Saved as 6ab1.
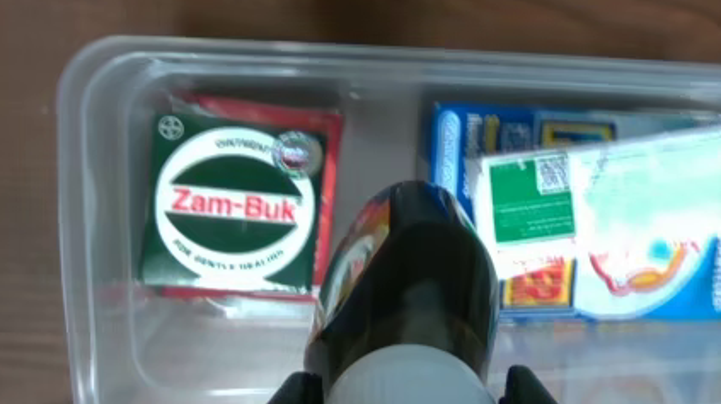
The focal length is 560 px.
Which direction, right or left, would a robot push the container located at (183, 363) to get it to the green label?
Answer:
Right
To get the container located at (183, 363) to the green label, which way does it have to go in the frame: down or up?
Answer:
Up
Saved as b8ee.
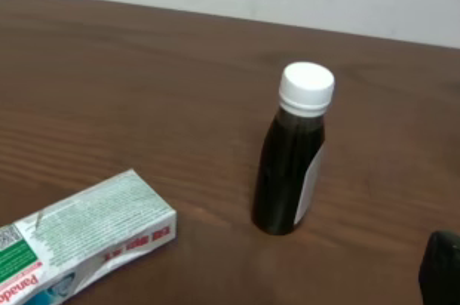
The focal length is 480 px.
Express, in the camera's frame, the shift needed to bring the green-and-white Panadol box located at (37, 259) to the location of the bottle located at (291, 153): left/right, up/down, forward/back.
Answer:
Right: 14.1 centimetres / up: 5.3 centimetres / forward: 3.2 centimetres
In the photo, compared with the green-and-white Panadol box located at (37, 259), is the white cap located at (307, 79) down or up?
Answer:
Up
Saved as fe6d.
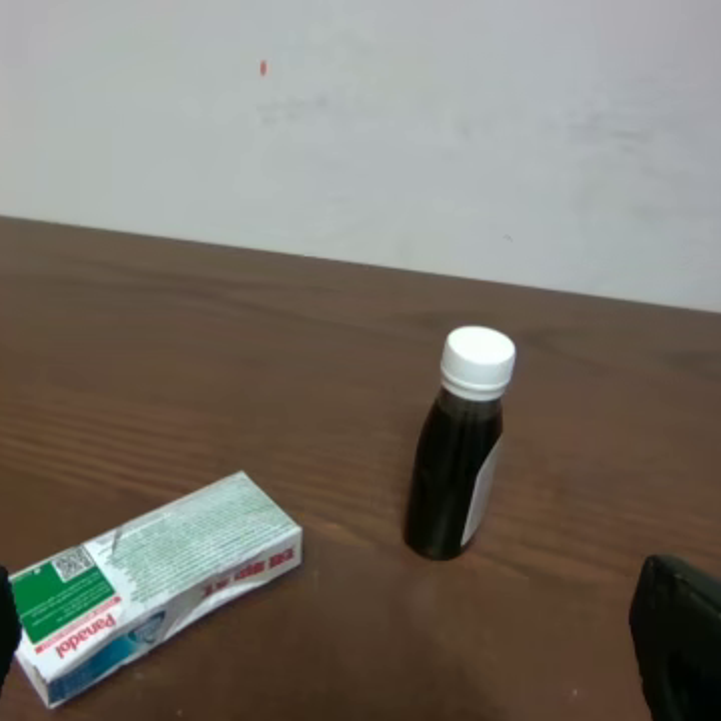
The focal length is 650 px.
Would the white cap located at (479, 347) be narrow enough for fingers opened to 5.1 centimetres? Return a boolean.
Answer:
True
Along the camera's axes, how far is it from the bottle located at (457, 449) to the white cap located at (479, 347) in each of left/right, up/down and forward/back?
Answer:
Right: 0.6 centimetres / up: 4.5 centimetres / back: 1.4 centimetres
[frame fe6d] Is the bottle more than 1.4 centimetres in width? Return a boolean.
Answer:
True
